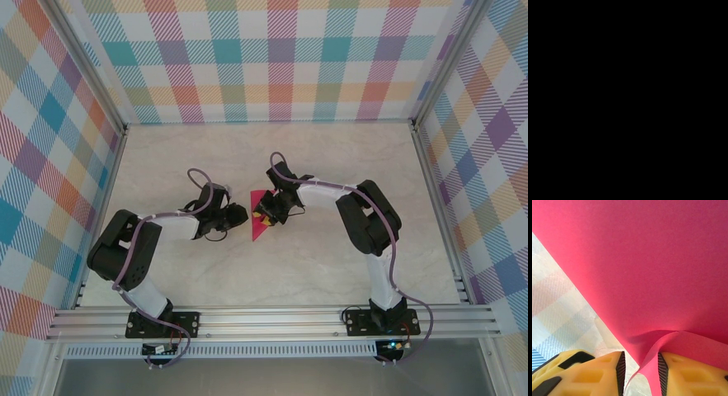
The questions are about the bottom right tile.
Need to align with the sheet near (666, 261): what's my horizontal and vertical correction, in centimeters? right: 1 cm, up: 6 cm
